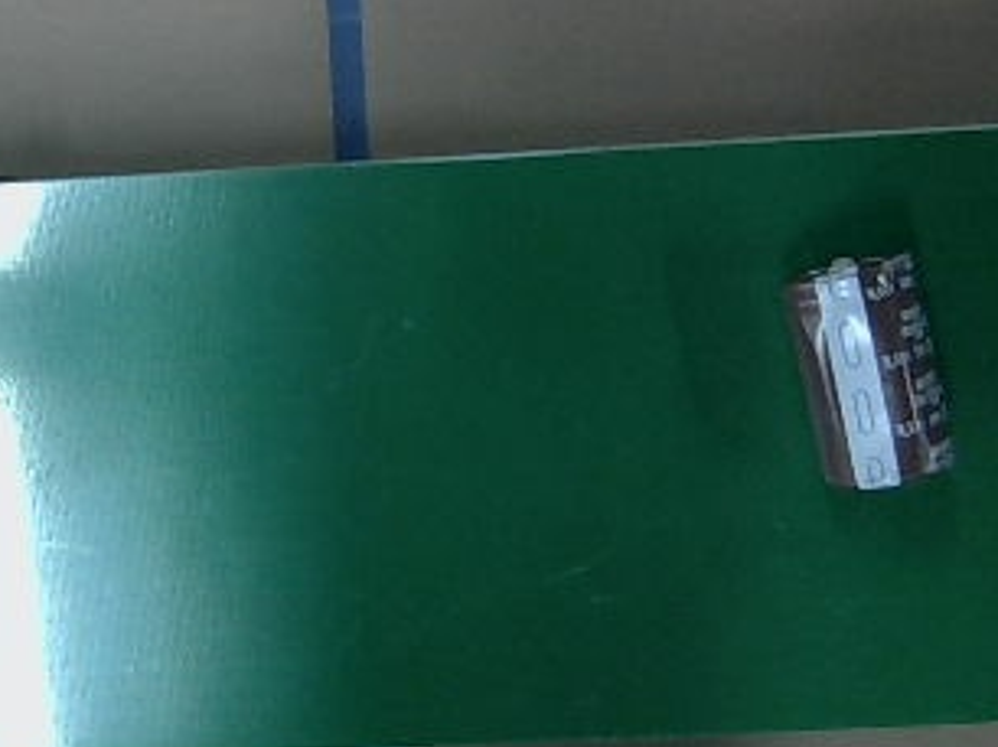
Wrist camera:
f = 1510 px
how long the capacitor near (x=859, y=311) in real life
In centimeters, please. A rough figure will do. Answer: about 6 cm
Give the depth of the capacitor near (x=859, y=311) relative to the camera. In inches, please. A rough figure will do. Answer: about 14 in
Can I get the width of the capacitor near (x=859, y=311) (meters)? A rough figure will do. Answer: about 0.03 m
